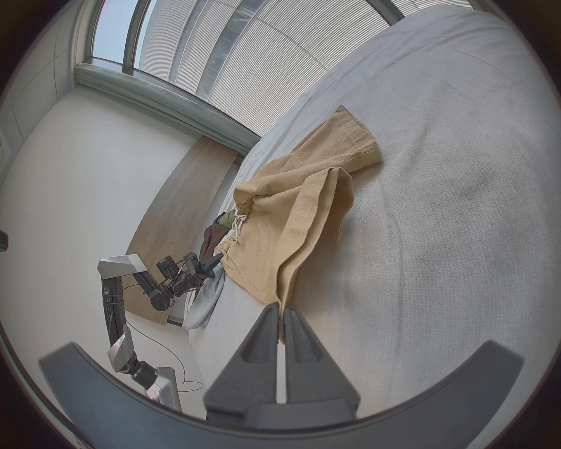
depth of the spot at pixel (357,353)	0.092 metres
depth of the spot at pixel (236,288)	0.336 metres
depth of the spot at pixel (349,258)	0.144 metres
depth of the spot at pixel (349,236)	0.156 metres
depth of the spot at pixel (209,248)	0.564 metres
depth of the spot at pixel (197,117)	1.002 metres
